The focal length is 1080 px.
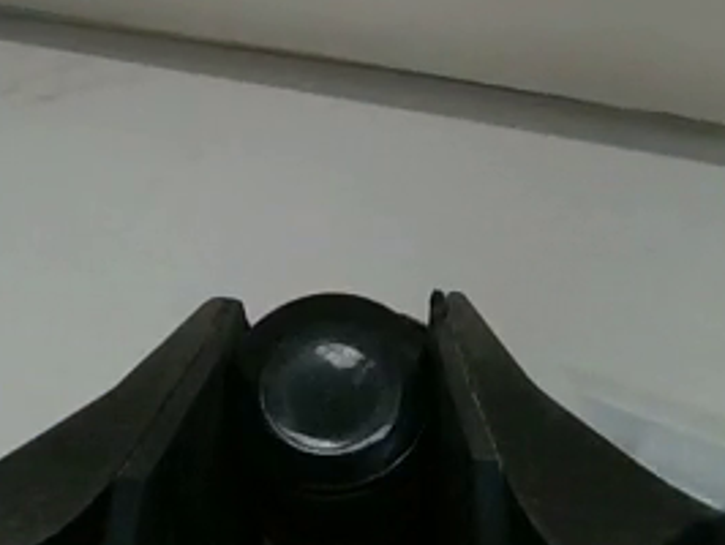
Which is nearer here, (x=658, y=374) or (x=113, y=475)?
(x=113, y=475)

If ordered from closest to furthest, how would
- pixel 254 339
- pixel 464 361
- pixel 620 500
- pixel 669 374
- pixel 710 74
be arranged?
pixel 620 500 → pixel 464 361 → pixel 254 339 → pixel 669 374 → pixel 710 74

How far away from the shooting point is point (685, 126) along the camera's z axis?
0.42 meters

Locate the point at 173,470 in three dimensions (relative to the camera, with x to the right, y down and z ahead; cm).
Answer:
(-1.6, 1.6, 9.1)

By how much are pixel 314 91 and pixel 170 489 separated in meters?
0.41

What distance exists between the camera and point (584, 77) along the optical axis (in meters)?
0.43

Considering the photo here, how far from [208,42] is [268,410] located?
422 mm

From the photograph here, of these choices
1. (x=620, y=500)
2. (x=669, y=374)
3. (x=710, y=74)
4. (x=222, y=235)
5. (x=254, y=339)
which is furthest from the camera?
(x=222, y=235)

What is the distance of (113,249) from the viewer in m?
0.47

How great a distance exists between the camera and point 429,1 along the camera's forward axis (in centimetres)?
43.2

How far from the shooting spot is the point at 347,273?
429 mm

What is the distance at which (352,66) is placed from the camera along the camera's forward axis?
490 mm

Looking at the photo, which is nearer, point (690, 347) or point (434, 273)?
point (690, 347)

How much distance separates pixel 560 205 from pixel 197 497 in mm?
332

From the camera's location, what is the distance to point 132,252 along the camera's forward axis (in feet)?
1.53

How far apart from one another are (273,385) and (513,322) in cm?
27.1

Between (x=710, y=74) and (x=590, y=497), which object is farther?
(x=710, y=74)

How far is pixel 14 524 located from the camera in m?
0.08

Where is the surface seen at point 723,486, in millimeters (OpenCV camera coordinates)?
(107, 63, 323)

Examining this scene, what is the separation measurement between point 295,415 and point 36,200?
0.40 metres

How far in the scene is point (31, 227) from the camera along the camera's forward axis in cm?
49.2

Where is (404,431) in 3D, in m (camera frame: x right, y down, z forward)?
(0.005, 0.019, 0.130)

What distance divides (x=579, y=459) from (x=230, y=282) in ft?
1.19
